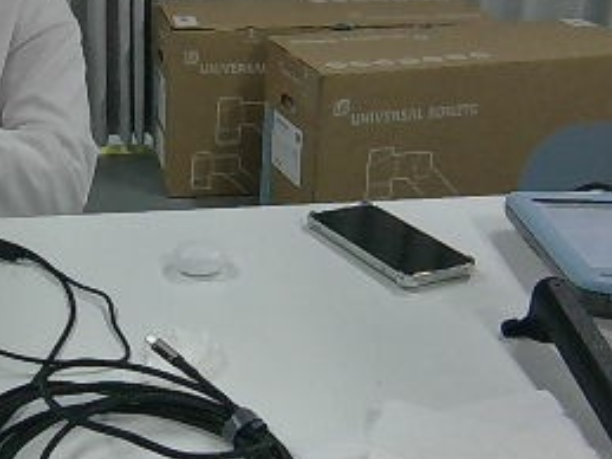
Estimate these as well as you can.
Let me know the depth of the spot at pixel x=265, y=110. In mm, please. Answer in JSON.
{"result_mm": 2946}

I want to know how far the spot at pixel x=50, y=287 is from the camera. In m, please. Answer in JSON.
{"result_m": 0.933}

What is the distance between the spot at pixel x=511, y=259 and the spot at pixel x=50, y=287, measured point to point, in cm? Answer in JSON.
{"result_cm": 42.5}

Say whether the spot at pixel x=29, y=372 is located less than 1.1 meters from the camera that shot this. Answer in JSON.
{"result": true}

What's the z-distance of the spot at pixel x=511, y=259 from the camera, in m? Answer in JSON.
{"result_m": 1.052}

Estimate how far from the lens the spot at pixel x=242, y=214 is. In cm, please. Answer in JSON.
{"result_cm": 111.1}

